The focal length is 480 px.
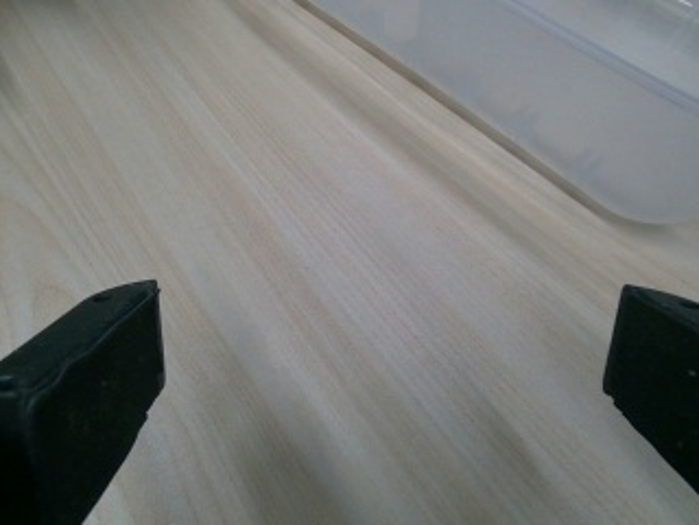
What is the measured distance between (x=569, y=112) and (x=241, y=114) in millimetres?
114

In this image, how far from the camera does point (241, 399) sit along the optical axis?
124 millimetres

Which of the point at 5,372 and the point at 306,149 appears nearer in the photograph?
the point at 5,372

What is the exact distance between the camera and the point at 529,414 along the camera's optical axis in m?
0.12

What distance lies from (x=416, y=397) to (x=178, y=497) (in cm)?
6.3

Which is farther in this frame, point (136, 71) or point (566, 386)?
point (136, 71)

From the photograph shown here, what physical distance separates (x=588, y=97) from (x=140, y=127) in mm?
152

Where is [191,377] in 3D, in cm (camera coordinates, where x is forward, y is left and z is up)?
(12.7, 4.3, -3.1)

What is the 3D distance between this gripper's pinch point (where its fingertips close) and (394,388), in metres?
0.03

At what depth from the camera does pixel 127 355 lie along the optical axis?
0.243 ft

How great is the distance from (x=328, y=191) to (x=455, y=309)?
5.8 cm

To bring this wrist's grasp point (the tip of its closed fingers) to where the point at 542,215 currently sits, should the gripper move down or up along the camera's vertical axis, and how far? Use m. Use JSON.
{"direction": "up", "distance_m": 0.022}

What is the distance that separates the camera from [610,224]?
0.513ft

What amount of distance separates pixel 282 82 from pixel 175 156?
55mm

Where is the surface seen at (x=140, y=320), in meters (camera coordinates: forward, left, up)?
(0.078, 0.035, -0.010)

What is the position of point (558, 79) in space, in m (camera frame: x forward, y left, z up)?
(0.136, -0.059, 0.052)

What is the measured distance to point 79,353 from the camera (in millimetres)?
62

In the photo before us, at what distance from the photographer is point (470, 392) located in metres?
0.13

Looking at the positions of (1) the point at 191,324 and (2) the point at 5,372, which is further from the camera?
(1) the point at 191,324

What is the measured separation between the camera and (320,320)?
0.448 ft

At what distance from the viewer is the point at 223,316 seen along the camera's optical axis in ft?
0.45

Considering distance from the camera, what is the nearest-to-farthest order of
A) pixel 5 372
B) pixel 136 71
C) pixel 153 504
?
pixel 5 372 < pixel 153 504 < pixel 136 71

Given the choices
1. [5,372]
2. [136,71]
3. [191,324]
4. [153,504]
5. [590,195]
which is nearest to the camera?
[5,372]

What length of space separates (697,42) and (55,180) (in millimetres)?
267

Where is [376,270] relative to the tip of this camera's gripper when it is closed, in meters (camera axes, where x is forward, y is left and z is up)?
(0.033, -0.003, 0.004)

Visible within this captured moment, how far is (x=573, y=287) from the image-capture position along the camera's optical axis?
0.471 feet

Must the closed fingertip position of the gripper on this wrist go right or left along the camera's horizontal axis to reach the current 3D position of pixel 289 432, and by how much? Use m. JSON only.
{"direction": "left", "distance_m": 0.021}
